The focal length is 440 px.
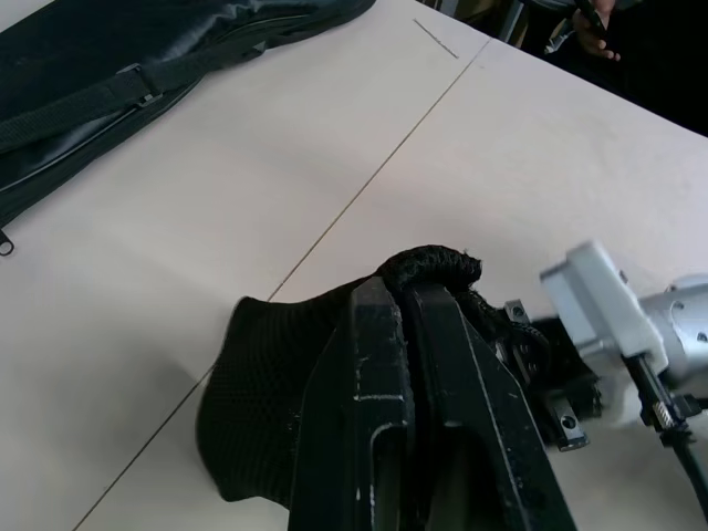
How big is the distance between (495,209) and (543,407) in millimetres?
218

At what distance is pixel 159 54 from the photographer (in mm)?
313

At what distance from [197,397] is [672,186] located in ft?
1.58

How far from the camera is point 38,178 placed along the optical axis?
252 millimetres

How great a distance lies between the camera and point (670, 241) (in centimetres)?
37.9

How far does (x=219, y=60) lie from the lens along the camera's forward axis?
0.36 meters

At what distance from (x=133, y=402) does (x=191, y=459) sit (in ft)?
0.14

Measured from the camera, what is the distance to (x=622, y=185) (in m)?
0.42

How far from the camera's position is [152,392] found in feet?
0.71

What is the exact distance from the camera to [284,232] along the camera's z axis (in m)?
0.30

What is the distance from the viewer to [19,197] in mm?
247

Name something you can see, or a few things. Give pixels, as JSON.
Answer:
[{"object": "pouch", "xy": [267, 387]}]

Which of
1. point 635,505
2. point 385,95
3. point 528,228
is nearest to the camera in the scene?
point 635,505

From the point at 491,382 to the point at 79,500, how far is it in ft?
0.66

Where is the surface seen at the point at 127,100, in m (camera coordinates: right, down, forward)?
(-0.151, -0.111, 0.286)

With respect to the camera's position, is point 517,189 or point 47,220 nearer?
point 47,220

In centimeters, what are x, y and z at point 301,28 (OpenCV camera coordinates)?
(-5.5, -24.8, 45.0)

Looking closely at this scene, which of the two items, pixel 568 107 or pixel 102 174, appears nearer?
pixel 102 174
